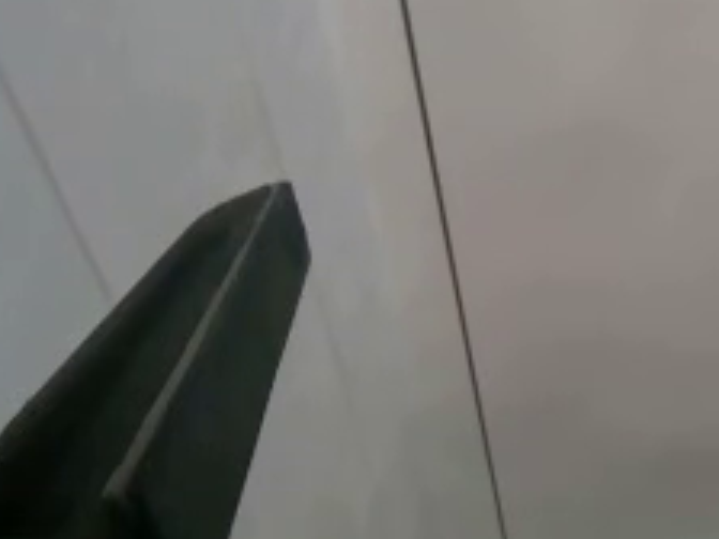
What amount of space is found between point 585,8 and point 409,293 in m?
0.19

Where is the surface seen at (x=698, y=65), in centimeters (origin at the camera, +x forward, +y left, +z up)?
(44.7, -14.9, 9.1)

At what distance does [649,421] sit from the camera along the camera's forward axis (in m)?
0.61

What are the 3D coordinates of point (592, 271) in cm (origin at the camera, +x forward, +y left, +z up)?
(53.7, -12.1, -0.1)

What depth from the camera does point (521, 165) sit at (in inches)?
19.79

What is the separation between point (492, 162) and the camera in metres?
0.51

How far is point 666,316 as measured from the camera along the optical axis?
0.55m

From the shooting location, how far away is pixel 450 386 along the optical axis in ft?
2.00

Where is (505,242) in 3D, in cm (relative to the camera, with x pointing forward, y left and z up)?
(53.4, -7.5, 1.4)

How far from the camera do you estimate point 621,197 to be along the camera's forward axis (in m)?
0.50

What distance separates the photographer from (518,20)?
453mm

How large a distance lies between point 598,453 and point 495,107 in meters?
0.25

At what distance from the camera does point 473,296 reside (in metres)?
0.56

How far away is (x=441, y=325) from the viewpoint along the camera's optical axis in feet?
1.90
